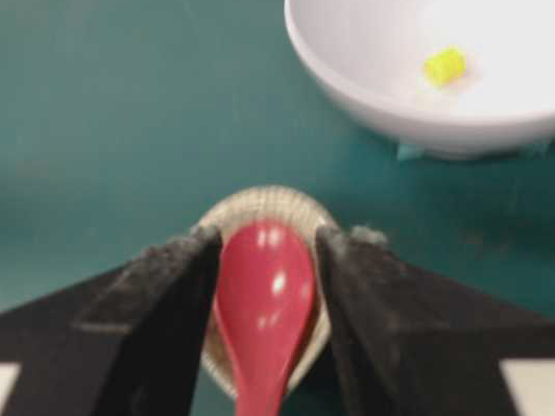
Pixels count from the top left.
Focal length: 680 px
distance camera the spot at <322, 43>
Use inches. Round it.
12 in

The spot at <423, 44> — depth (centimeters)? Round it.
33 cm

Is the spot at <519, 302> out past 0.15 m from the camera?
Yes

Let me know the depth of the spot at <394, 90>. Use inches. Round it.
12 in

